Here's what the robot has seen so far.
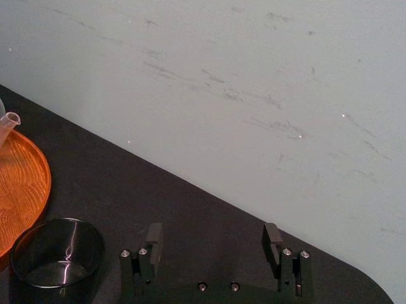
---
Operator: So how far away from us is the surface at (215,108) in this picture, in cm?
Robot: 39.9 cm
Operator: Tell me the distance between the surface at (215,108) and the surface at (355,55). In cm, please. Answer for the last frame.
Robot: 20.2 cm
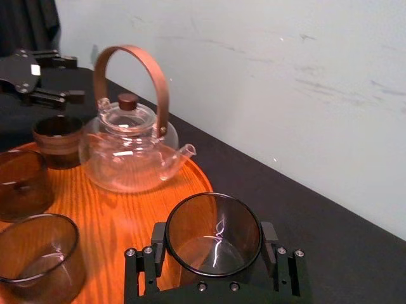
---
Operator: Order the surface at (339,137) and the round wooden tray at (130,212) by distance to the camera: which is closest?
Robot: the round wooden tray at (130,212)
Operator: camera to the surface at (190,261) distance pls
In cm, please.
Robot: 19.1 cm
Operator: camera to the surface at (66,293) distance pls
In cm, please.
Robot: 21.4 cm
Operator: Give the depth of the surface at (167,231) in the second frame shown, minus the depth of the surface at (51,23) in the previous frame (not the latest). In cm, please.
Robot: -26.3 cm
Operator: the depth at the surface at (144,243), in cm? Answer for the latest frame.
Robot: 28.6 cm
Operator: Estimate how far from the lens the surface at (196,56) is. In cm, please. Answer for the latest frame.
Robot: 50.8 cm
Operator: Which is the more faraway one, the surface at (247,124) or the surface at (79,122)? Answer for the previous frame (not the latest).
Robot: the surface at (79,122)
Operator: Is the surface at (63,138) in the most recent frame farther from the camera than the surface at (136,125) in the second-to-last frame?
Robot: nope
